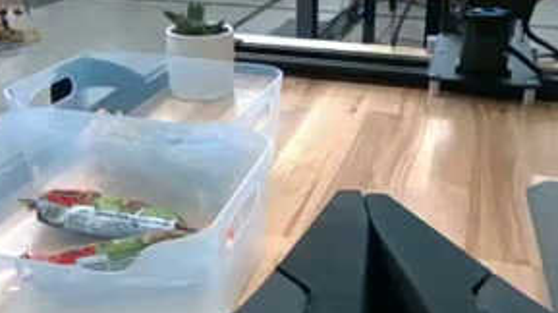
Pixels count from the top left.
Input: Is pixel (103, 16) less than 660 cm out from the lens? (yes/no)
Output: Yes
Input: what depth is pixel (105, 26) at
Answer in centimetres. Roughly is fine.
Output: 384 cm or so.
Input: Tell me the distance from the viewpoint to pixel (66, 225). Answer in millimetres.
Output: Looks like 431 mm.
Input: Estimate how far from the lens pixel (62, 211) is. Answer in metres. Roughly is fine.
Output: Roughly 0.43 m from the viewpoint.
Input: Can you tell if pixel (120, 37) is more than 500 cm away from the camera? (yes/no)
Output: No
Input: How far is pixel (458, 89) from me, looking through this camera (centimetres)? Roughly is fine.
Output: Roughly 72 cm.
